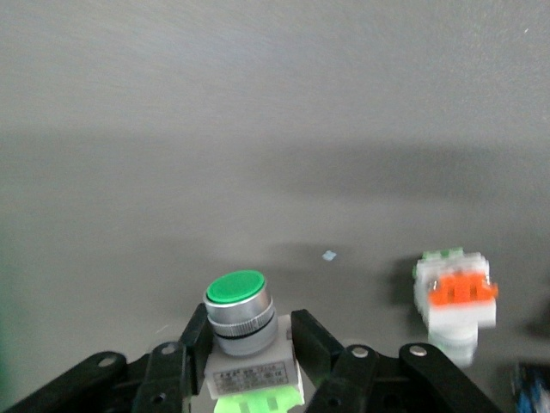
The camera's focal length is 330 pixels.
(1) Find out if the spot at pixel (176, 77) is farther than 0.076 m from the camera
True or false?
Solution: true
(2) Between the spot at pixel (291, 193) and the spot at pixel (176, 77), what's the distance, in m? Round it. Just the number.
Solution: 0.09
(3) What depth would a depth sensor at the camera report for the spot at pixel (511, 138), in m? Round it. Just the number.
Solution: 0.17
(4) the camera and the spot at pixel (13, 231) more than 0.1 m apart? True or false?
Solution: true
